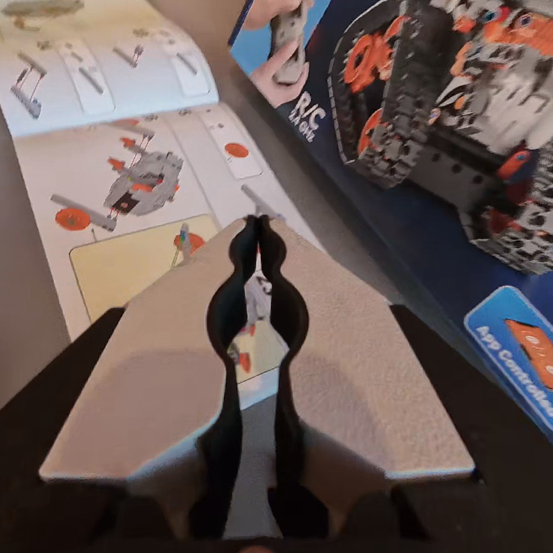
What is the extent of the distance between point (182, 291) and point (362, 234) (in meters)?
0.165

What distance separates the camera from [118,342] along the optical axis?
8.7 centimetres

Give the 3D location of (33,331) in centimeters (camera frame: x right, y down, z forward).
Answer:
(-10.2, 2.2, 18.9)

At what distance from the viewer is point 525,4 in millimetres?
164

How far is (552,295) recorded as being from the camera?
16.8 centimetres

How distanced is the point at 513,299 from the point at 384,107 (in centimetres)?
10.2

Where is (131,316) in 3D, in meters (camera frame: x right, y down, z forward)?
(-0.030, 0.008, 0.093)

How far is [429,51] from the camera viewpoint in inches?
7.55

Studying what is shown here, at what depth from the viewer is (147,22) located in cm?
30.8

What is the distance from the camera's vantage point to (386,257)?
24.2 centimetres

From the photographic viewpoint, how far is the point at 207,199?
0.239 m

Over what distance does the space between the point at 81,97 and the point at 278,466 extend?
223 millimetres

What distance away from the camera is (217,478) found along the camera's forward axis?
0.168 m

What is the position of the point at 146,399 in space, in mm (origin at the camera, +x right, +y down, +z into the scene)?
(-22, 20, 76)

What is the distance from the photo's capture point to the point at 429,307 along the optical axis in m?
0.229
